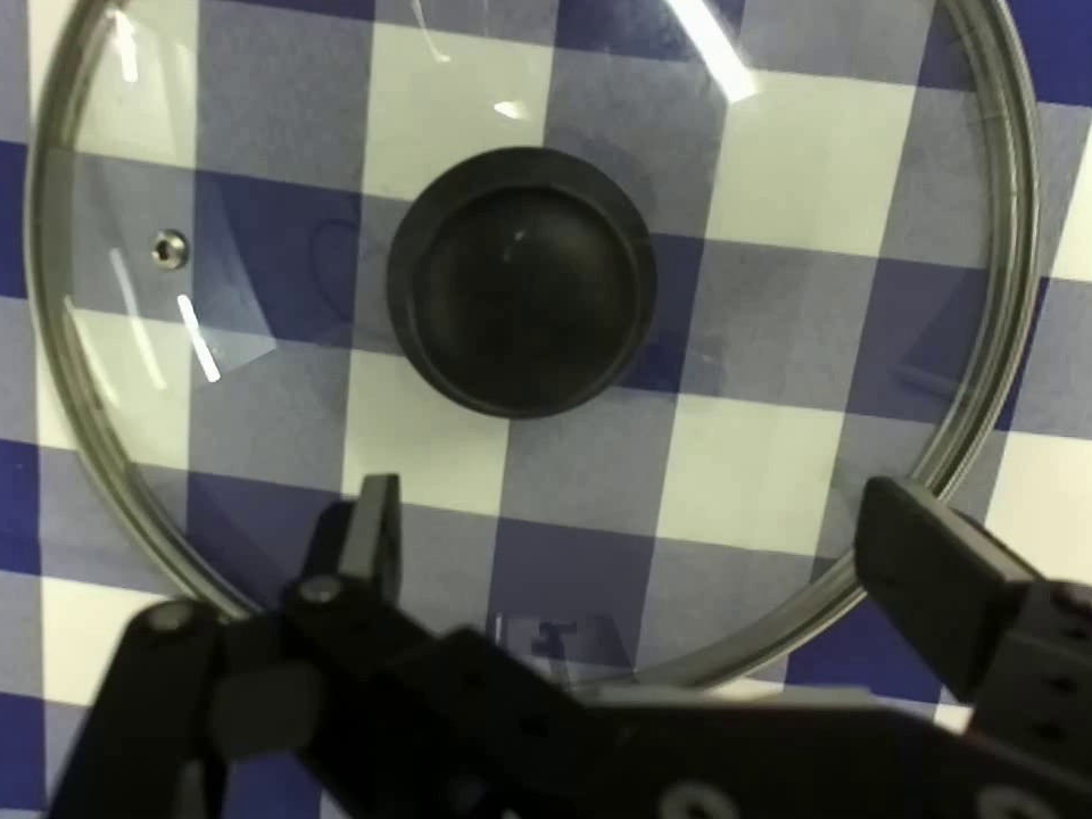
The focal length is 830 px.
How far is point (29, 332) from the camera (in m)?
0.230
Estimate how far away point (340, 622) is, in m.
0.109
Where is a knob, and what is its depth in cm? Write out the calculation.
Pixel: (523, 282)
Edges: (522, 147), (522, 419)
Apparent size = 419 - 147 = 272 px
Physical size ≈ 5.8 cm
Distance = focal length × physical size / apparent size = 830 × 5.8 / 272 = 17.7 cm
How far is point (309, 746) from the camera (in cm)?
11.6
